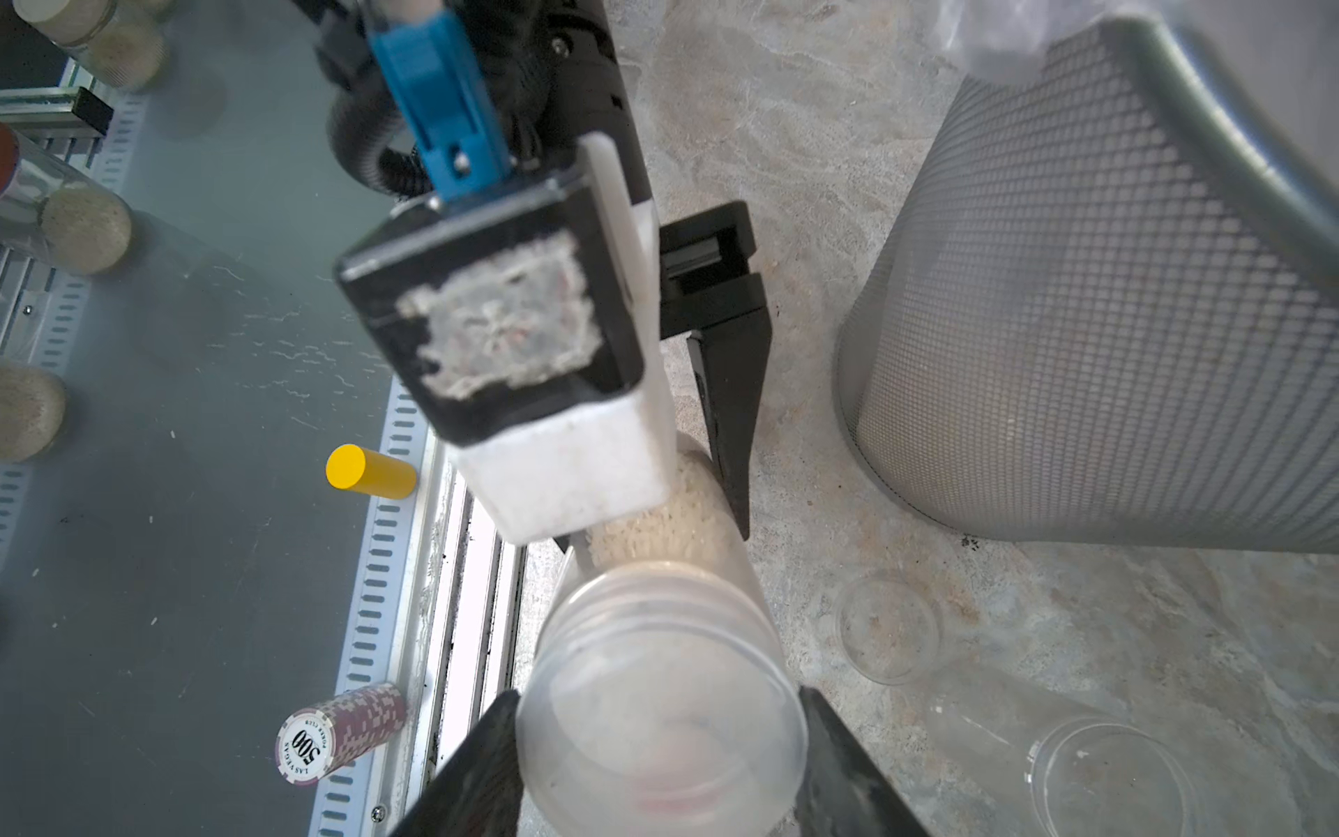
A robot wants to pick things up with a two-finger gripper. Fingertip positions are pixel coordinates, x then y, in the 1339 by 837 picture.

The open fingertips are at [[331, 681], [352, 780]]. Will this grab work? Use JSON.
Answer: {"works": true}

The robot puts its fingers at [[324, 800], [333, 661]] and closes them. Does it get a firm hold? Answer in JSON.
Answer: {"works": true}

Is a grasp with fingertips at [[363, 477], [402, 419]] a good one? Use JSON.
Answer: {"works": false, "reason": "finger_hits_object"}

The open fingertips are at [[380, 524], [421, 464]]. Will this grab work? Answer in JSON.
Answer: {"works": false, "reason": "slips"}

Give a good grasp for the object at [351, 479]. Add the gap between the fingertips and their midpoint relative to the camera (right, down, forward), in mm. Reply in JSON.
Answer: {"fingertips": [[363, 509], [386, 440]], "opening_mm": 51, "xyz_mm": [-209, 22, 360]}

